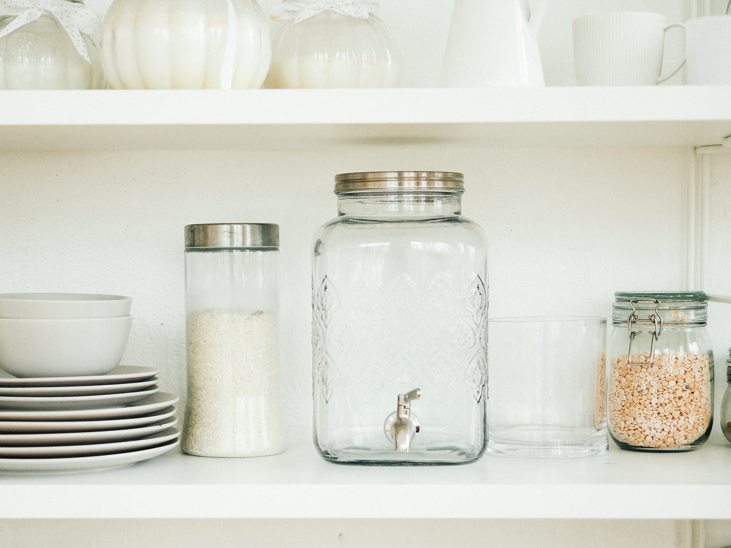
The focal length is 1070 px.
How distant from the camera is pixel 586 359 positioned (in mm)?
1344

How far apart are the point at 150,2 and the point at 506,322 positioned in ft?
1.90

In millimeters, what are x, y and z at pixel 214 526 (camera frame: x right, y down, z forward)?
(-208, 349, 1447)

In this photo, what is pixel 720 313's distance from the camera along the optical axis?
1.46 meters

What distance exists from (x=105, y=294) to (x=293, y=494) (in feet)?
1.57

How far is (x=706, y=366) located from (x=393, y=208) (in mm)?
435

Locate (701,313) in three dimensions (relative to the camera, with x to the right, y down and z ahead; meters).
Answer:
(0.41, 0.05, 1.33)

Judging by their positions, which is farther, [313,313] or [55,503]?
[313,313]

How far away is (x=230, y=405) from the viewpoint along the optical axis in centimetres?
128

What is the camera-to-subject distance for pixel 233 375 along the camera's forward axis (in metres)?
1.28

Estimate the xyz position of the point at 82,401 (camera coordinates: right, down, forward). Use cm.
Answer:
(-31, 14, 117)

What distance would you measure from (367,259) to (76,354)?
1.18 feet

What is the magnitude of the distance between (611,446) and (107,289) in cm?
70

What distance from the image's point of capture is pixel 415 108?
1.12 meters

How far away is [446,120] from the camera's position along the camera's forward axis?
1.12 metres

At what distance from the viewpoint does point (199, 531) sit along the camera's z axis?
56.9 inches

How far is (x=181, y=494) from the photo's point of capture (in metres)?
1.10

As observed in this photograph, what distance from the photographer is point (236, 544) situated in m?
1.45

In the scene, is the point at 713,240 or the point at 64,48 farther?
the point at 713,240

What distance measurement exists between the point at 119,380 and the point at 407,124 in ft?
1.41
